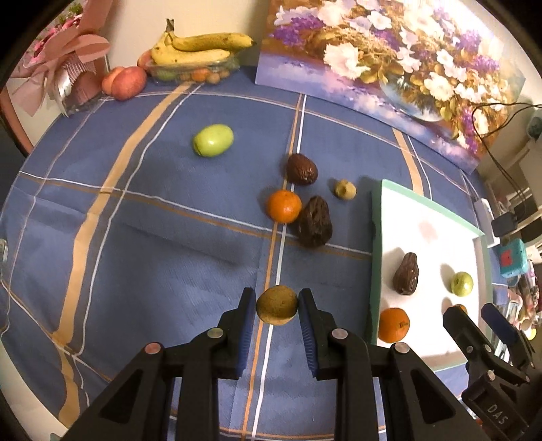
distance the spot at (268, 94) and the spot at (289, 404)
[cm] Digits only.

44.0

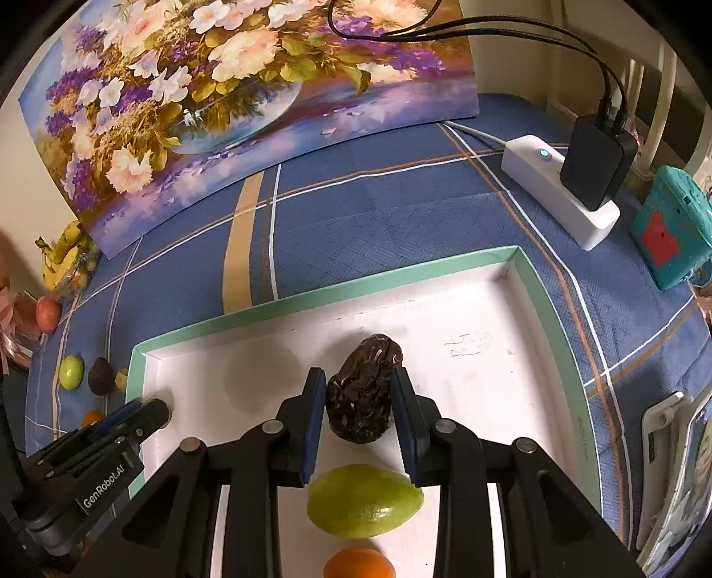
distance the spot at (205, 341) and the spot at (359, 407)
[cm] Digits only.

12.8

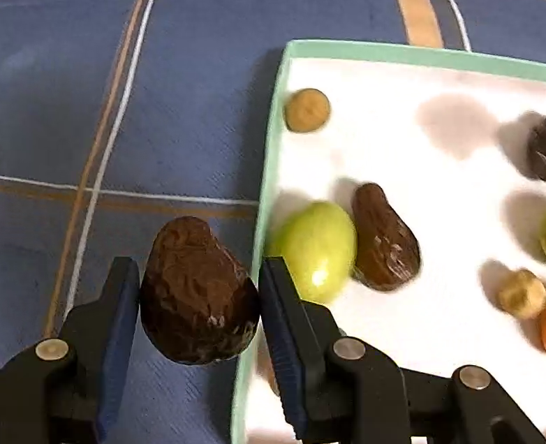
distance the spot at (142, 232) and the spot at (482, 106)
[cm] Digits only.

22.5

